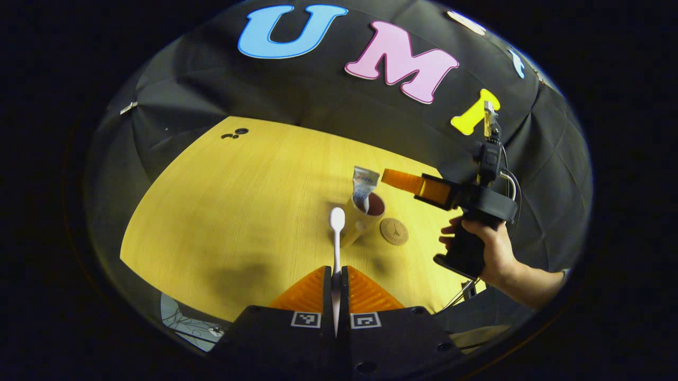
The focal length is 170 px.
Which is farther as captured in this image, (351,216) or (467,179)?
(467,179)

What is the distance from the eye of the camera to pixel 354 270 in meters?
0.13

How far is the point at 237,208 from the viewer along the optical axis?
12.45 inches

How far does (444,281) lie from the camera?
0.35 m

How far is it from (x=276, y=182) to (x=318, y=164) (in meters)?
0.16

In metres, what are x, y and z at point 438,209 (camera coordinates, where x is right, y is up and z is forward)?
(0.386, -0.066, 0.575)

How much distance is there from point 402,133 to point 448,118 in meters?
0.24

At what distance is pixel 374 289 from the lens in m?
0.10

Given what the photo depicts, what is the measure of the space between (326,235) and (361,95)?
21.74 inches

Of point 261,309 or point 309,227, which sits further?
point 309,227

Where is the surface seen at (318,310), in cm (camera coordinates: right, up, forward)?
(-1.2, -7.2, 7.1)

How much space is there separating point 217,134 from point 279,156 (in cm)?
28.0

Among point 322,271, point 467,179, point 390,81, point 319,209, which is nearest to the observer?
point 322,271

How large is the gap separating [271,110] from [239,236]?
1.869ft

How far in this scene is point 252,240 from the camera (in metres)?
0.28

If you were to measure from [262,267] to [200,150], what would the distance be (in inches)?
17.48

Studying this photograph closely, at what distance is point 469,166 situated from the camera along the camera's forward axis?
2.609 feet

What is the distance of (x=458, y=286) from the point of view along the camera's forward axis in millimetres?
344

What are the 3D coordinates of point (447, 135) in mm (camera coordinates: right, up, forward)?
(515, 320, 644)

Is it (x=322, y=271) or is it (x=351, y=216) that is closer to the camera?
(x=322, y=271)

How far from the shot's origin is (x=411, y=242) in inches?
16.32

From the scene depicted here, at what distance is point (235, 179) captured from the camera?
36.4 cm

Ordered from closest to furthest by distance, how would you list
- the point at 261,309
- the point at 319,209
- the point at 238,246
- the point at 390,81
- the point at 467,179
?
the point at 261,309
the point at 238,246
the point at 319,209
the point at 390,81
the point at 467,179
